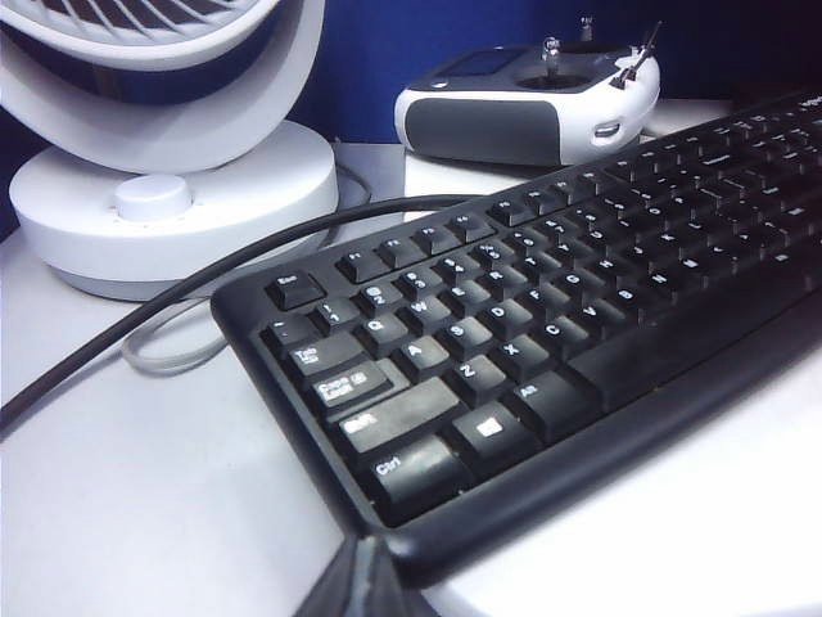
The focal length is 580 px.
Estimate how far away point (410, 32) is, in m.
0.497
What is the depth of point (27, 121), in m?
0.331
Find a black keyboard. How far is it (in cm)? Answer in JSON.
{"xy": [540, 310], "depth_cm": 21.7}
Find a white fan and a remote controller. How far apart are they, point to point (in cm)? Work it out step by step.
White fan: at (168, 193), depth ≈ 32.7 cm
Remote controller: at (527, 104), depth ≈ 33.7 cm
Difference across the image ≈ 20.9 cm
Depth difference = 33.7 - 32.7 = 1.0 cm
Total distance = sqrt(difference across the image^2 + depth difference^2) = sqrt(20.9^2 + 1.0^2) = 20.9 cm
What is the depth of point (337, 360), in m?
0.197
